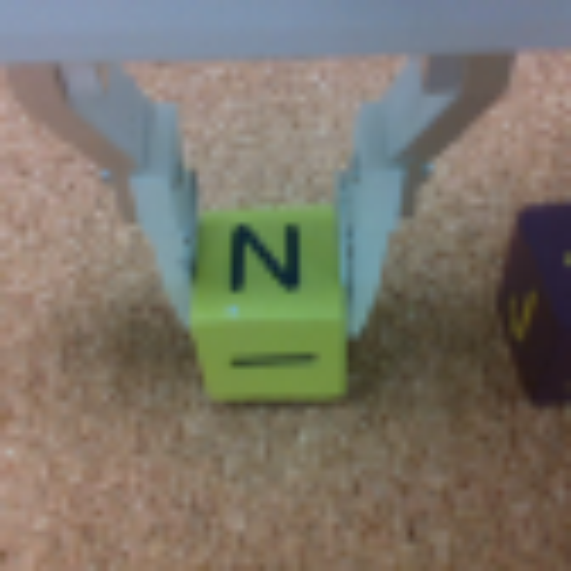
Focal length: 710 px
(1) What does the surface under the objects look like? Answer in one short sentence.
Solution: It is a tan, speckled surface that looks like cork.
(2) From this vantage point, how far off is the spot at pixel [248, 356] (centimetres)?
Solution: 18
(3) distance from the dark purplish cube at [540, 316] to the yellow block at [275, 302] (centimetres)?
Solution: 6
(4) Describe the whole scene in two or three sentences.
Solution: Two light grey gripper fingers reach down on either side of a yellow-green cube with dark markings. A dark purple cube with yellow markings is partly visible at the right edge. Both cubes rest on a brown, grainy surface.
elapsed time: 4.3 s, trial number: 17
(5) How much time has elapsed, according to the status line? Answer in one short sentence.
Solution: The elapsed time is 4.3 s.
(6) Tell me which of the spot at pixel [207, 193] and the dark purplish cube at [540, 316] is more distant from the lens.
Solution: spot at pixel [207, 193]
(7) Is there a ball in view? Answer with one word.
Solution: No
